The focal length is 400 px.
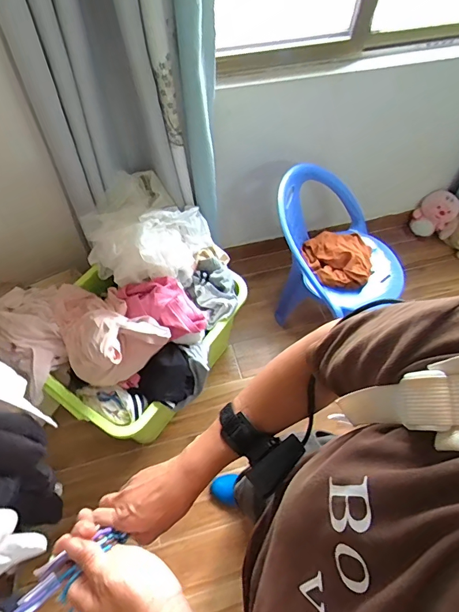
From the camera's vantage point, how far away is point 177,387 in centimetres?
107.8

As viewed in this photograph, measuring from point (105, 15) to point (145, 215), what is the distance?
0.44m

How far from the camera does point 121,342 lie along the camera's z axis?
1.05 m

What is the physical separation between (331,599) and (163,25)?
941 mm

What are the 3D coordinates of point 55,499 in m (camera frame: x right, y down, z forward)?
(-0.467, 0.519, 1.077)

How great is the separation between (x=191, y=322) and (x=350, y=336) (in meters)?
0.76

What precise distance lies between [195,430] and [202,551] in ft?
1.24

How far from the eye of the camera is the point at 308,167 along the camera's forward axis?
1.33 m

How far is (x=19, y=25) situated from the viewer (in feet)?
2.44

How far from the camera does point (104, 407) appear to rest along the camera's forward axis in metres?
1.09

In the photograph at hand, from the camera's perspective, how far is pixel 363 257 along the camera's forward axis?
1.42m

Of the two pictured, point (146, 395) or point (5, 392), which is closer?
point (5, 392)

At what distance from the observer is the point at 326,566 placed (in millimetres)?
257

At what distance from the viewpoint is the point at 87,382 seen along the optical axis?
44.42 inches

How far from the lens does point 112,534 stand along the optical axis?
0.44 metres

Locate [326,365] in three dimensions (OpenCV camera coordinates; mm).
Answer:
(88, 54, 363)

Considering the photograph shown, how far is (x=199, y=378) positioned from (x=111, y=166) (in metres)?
0.64

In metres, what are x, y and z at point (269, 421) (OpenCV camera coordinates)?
(0.044, 0.128, 0.444)

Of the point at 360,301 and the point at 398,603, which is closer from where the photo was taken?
the point at 398,603

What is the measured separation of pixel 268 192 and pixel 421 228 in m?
0.92

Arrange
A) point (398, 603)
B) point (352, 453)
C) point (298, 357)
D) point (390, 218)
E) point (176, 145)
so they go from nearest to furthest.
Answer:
point (398, 603) < point (352, 453) < point (298, 357) < point (176, 145) < point (390, 218)

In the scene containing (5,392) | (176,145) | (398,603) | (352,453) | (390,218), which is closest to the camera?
(398,603)

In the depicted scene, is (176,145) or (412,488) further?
(176,145)
